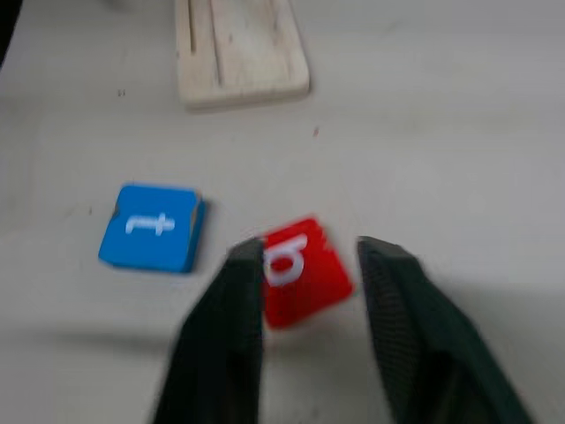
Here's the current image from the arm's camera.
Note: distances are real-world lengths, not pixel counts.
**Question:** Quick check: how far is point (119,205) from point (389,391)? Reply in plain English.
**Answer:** About 10 cm apart.

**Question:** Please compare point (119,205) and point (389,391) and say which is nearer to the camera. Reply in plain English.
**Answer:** The nearer one is point (389,391).

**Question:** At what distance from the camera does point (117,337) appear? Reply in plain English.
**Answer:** Its depth is about 11 cm.

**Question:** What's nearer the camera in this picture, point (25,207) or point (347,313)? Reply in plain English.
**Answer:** Point (347,313) is nearer the lens.

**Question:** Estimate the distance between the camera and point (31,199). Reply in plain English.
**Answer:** Approximately 14 cm.

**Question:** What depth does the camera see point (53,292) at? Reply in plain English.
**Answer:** 12 cm or so.

